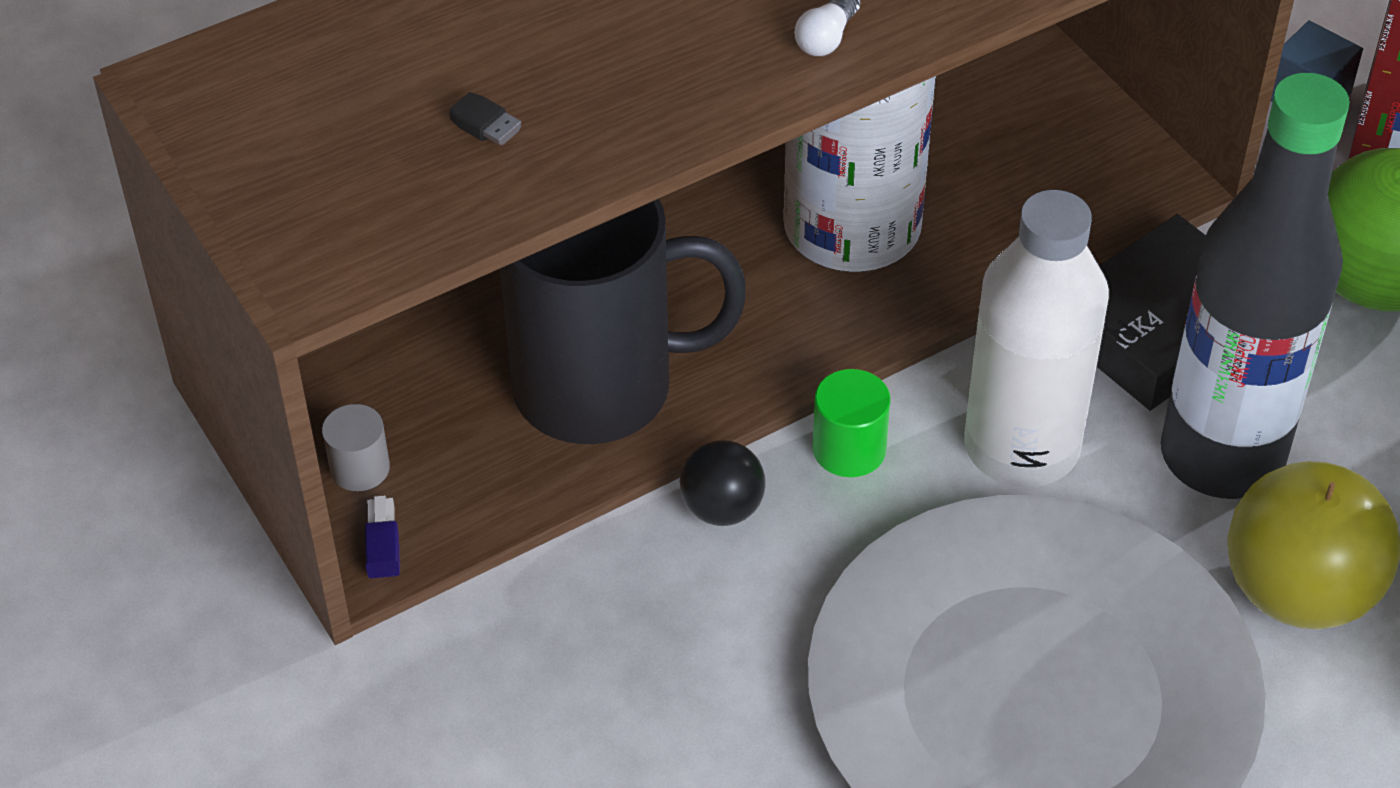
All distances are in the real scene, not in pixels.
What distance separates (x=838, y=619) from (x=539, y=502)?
0.154 meters

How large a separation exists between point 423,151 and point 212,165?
8.7 cm

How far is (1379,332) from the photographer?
4.098 ft

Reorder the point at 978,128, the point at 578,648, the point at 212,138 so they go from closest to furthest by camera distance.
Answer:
1. the point at 212,138
2. the point at 578,648
3. the point at 978,128

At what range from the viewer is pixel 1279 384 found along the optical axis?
3.676 ft

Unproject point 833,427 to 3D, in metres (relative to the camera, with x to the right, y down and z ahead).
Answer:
(0.062, 0.016, 1.168)

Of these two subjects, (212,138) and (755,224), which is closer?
(212,138)

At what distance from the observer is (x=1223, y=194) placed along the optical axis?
129.7 cm

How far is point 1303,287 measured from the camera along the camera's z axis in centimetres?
107.4

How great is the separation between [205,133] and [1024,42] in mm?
504

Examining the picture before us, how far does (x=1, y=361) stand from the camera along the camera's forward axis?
1242mm

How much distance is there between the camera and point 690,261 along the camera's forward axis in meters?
1.270

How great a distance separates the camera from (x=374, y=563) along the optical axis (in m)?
1.139

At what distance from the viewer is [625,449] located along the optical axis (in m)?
1.194

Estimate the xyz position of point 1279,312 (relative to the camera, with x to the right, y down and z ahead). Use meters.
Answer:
(0.249, -0.035, 1.081)

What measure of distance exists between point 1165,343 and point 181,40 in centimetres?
48.1
